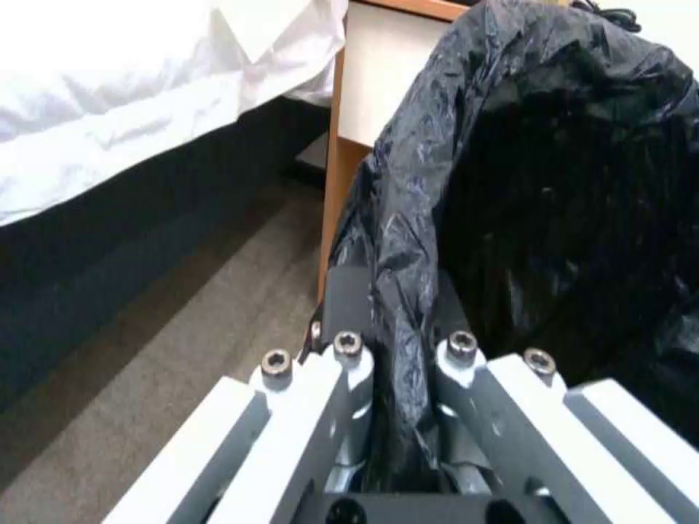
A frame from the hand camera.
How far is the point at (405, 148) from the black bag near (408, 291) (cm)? 3.8 centimeters
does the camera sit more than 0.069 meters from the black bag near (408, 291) Yes
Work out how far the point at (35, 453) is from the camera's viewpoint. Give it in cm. 47.0 centimeters
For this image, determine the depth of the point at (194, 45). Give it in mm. 282 millimeters
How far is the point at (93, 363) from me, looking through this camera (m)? 0.570 meters
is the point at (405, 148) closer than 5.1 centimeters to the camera No
